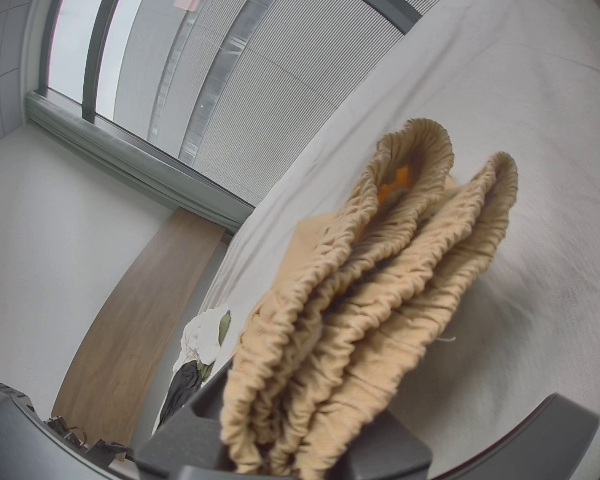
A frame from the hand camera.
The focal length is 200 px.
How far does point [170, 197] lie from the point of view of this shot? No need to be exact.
1159 mm
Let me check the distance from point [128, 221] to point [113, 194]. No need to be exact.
284 mm
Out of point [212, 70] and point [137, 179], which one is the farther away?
point [137, 179]
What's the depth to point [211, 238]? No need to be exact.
1262 mm
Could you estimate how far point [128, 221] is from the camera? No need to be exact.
1019 mm
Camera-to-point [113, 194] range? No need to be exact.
1022 mm
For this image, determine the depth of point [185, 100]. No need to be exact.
883 mm
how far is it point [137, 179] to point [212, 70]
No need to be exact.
881 mm
